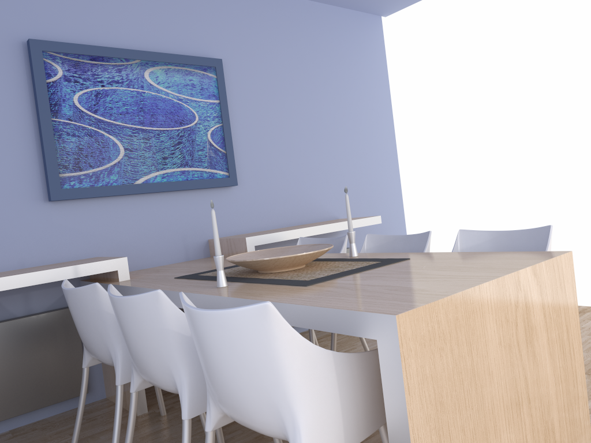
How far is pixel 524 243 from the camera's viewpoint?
225 centimetres

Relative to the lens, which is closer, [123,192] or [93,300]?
[93,300]

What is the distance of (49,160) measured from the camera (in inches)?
113

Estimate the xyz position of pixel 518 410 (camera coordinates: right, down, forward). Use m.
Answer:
(0.67, 0.57, 1.54)

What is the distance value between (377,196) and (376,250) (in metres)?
1.91

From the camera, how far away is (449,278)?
62.5 inches

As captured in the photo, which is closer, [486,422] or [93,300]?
[486,422]

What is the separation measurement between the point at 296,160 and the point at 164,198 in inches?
47.4

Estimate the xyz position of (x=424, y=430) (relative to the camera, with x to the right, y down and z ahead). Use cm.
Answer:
(31, 51, 124)

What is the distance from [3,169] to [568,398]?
2.85 m

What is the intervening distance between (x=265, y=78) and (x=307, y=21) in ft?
2.41

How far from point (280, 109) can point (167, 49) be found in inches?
38.8

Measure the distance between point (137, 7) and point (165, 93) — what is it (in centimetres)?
58

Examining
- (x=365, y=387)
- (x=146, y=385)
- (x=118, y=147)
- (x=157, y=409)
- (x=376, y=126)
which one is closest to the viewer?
(x=365, y=387)

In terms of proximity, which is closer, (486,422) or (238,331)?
(238,331)

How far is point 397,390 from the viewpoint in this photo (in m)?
1.22

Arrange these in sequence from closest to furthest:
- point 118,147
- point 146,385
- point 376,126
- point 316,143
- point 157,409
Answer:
point 146,385 < point 157,409 < point 118,147 < point 316,143 < point 376,126

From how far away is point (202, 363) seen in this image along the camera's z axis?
1419 millimetres

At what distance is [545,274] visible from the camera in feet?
5.57

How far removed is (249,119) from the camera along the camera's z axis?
3.84m

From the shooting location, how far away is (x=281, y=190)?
4.00 m

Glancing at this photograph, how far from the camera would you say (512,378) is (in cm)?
152

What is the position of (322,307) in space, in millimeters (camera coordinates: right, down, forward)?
(75, 234, 1396)
